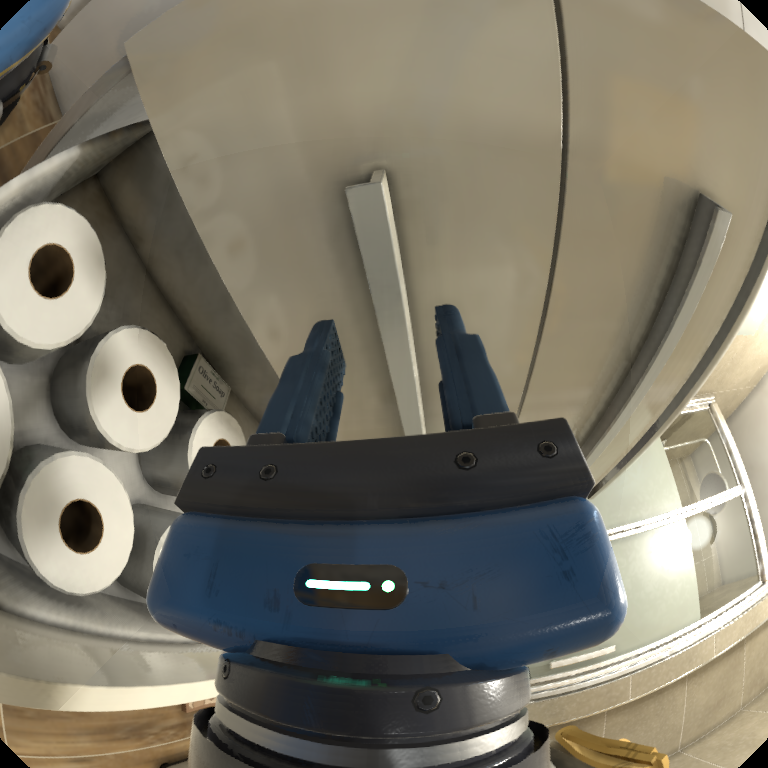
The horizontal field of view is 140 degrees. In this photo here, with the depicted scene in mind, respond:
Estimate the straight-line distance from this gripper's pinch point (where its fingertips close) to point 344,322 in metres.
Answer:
0.08

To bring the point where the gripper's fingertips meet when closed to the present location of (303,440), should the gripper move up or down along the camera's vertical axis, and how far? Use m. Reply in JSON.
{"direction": "down", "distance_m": 0.040}

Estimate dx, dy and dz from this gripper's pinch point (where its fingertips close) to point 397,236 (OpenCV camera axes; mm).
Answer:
(6, -63, 17)

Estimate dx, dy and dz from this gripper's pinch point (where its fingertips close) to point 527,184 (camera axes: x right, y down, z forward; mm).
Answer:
(76, -86, -17)

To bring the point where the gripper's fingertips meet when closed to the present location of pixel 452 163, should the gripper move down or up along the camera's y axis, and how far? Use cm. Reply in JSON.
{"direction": "up", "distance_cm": 9.1}

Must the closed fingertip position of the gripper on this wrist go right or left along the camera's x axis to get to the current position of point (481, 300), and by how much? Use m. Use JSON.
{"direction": "right", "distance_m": 0.064}

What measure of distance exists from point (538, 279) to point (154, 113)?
0.26 meters

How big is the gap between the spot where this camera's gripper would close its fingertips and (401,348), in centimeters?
4.8

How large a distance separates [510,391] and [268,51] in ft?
1.01

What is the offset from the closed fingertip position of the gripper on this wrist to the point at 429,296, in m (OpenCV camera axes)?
(0.028, -0.035, 0.050)

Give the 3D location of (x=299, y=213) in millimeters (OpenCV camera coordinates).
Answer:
(-48, -98, 158)

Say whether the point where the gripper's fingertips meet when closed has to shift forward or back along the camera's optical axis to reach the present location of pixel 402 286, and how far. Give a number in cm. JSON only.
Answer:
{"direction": "forward", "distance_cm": 2.2}

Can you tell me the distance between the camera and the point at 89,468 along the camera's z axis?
0.15 meters

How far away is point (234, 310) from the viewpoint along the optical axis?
36.0 cm

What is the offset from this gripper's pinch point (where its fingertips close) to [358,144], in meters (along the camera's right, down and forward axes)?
(-0.015, -0.098, -0.025)

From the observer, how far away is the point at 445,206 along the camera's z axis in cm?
15.2

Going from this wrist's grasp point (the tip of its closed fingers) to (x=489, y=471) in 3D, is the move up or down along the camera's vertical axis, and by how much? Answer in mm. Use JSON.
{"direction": "down", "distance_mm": 40}

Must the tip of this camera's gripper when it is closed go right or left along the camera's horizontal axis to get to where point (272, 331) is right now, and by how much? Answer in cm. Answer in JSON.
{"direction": "left", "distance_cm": 8.8}

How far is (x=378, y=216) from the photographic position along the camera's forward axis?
0.13m

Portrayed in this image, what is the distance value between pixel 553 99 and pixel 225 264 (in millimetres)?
220
